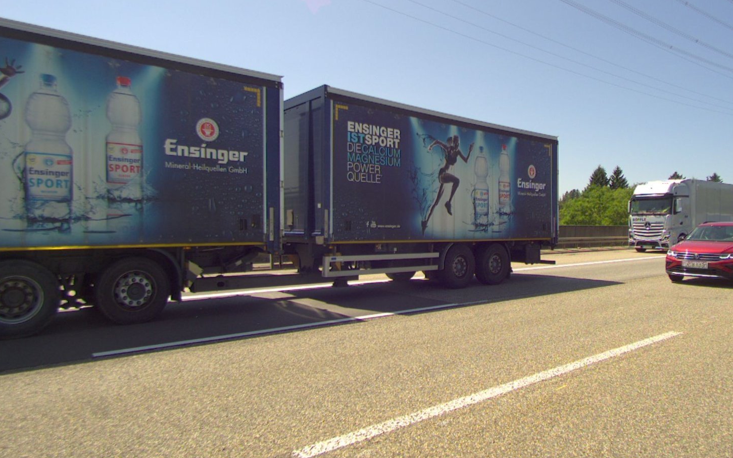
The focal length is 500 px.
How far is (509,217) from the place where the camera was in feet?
41.1

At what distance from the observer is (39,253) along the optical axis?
7.40m

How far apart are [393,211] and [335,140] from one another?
1.89 meters

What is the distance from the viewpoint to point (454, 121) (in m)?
11.4

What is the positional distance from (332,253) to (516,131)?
6.19 meters

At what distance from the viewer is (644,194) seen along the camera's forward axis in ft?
88.7

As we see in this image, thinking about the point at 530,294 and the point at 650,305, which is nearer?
the point at 650,305

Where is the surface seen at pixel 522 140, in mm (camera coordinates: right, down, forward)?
(4100, -2239, 12866)

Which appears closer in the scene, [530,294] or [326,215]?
[326,215]

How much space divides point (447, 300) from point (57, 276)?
6433 millimetres

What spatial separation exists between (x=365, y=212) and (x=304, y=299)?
2.01 metres

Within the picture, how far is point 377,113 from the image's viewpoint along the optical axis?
33.0ft

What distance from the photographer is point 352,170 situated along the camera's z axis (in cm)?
970

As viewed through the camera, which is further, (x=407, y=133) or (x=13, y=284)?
(x=407, y=133)

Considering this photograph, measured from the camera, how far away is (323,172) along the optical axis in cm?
943

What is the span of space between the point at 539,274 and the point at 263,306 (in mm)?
8737

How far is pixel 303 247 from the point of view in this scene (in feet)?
35.3

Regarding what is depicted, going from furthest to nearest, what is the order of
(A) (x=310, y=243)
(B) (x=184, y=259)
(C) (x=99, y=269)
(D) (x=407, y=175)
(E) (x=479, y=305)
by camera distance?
1. (D) (x=407, y=175)
2. (A) (x=310, y=243)
3. (E) (x=479, y=305)
4. (B) (x=184, y=259)
5. (C) (x=99, y=269)

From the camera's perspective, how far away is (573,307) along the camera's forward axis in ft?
28.6

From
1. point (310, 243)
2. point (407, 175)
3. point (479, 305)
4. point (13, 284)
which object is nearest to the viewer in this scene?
point (13, 284)

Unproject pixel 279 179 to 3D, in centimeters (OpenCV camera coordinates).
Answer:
(-149, -83, 880)

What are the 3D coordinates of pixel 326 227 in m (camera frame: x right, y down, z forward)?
(-0.73, -0.02, 9.33)

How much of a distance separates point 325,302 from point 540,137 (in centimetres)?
772
